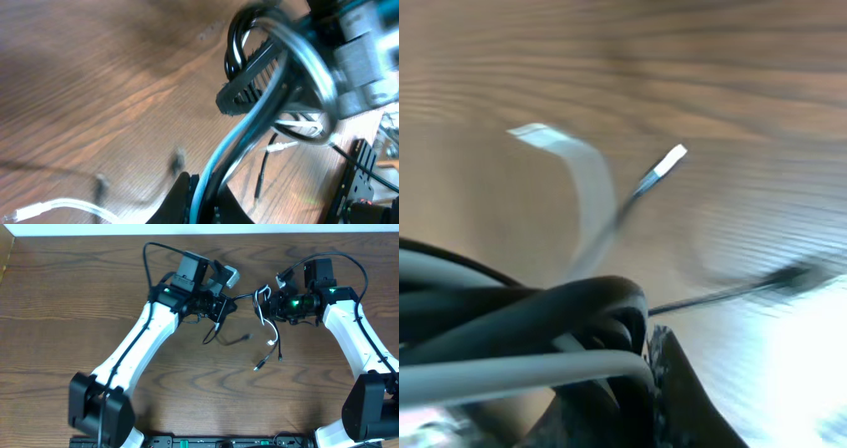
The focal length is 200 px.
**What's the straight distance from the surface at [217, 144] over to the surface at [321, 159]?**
The distance is about 26.6 cm.

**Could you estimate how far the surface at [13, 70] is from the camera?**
23.9 cm from the camera.

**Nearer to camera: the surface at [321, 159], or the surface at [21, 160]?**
Pretty sure it's the surface at [21, 160].

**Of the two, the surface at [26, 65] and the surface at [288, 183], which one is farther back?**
I'd go with the surface at [288, 183].

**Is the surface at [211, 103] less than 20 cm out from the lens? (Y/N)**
N

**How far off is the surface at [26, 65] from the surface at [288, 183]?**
It's about 45.1 cm.

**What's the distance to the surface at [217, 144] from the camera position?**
Roughly 33.7 cm from the viewpoint.

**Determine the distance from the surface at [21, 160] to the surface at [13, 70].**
About 10.7 cm, straight-line.

